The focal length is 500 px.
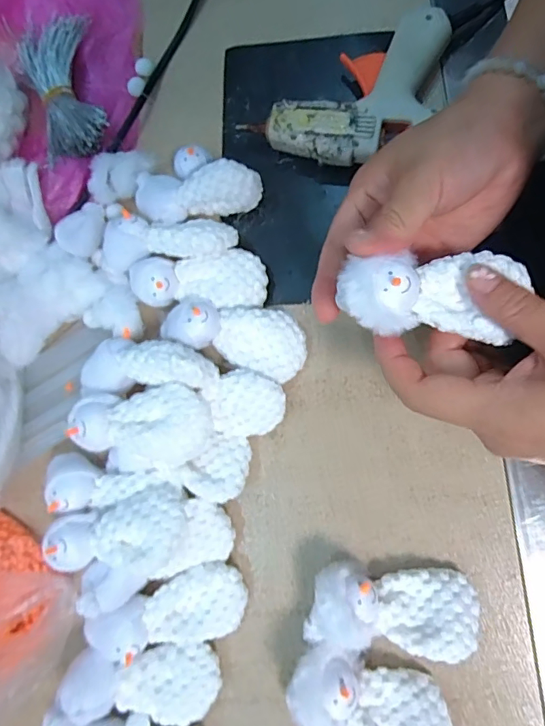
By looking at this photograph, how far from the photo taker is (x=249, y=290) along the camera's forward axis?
30.9 centimetres

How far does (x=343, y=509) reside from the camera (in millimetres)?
302

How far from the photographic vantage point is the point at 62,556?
28.9 centimetres

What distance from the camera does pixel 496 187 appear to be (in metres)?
0.231

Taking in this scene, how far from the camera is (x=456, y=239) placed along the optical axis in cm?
25.5

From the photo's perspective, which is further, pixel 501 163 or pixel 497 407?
pixel 501 163

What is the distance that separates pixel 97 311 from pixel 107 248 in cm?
4.2

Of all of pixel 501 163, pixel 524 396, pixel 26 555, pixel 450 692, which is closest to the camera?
pixel 524 396

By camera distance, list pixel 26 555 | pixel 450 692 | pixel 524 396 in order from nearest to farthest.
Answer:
pixel 524 396
pixel 450 692
pixel 26 555

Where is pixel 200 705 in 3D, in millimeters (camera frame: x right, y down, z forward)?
(-38, 184, 296)

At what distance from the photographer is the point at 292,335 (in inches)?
11.88

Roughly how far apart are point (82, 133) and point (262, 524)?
28.6cm

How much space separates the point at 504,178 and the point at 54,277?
0.867 ft

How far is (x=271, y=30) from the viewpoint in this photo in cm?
34.0

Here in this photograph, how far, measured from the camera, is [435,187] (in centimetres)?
21.7

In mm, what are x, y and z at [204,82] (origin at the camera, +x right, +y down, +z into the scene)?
(-50, -211, 351)

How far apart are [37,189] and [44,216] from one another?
18 mm

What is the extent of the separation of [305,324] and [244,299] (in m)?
0.042

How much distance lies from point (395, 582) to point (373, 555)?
20 millimetres

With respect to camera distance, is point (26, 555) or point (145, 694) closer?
point (145, 694)

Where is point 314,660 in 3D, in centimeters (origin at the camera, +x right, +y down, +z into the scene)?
(2.3, 15.0, 27.4)

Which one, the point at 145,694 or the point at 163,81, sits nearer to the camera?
the point at 145,694

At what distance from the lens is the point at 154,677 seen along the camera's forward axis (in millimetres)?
296
